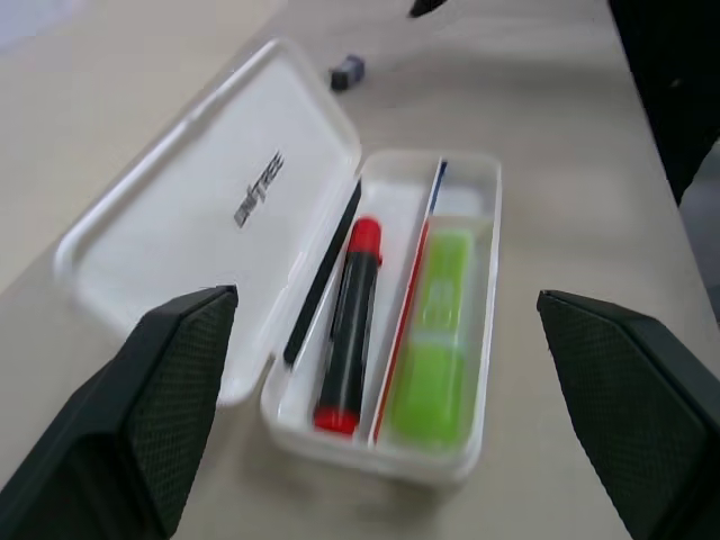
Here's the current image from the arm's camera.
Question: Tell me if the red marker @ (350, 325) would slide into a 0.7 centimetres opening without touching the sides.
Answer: no

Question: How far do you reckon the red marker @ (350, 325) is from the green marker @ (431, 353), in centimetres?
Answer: 3.8

